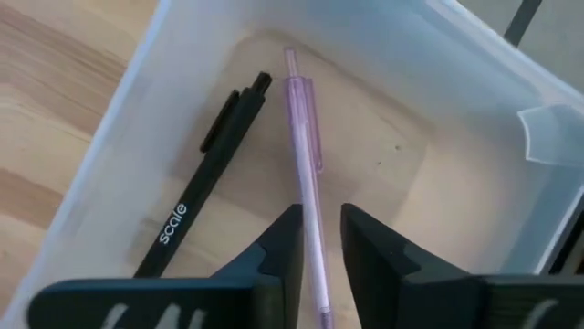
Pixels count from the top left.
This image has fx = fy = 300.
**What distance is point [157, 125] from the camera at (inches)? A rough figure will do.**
5 in.

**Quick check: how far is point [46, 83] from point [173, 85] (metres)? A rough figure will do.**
0.05 m.

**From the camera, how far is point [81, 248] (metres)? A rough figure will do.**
0.13 m.

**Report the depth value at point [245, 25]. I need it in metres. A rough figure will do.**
0.13 m.

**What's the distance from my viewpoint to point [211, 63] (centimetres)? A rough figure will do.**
13 cm.

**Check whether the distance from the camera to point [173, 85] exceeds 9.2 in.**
No.

